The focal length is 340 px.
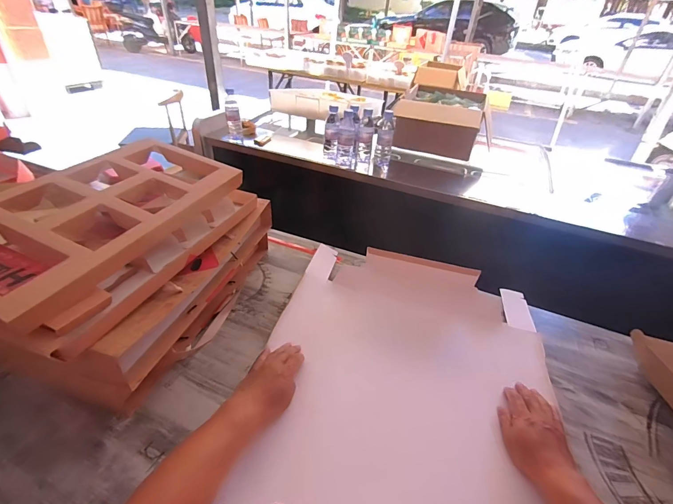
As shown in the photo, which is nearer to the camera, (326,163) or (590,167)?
(326,163)

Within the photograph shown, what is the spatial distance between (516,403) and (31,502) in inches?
28.18

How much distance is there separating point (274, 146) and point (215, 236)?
752mm

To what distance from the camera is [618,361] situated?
0.695 m

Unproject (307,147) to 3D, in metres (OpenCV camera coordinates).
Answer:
(-0.113, -0.407, 1.324)

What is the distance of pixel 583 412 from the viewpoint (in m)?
0.607

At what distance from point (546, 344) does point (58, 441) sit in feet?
2.891

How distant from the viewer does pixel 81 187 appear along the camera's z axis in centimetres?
60.2

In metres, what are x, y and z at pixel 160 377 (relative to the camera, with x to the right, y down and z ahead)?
(-0.308, 0.219, 0.596)

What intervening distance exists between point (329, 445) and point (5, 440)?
1.634 feet

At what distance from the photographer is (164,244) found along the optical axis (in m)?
0.623

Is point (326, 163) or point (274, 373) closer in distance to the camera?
point (274, 373)

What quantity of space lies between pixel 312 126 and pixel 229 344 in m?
1.809

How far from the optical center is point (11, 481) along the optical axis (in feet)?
1.546

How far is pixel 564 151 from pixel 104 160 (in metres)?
2.142

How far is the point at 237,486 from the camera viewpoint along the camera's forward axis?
1.575 feet

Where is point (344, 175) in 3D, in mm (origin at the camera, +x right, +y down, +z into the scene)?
(31, -291, 1290)

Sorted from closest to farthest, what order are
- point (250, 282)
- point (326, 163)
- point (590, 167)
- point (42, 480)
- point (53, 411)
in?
point (42, 480) → point (53, 411) → point (250, 282) → point (326, 163) → point (590, 167)

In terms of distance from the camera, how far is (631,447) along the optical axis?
55.8cm

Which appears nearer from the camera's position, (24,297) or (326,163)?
(24,297)

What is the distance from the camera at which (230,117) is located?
52.37 inches

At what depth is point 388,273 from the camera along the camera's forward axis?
85.0 centimetres

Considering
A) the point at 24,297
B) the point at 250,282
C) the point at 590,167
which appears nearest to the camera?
the point at 24,297
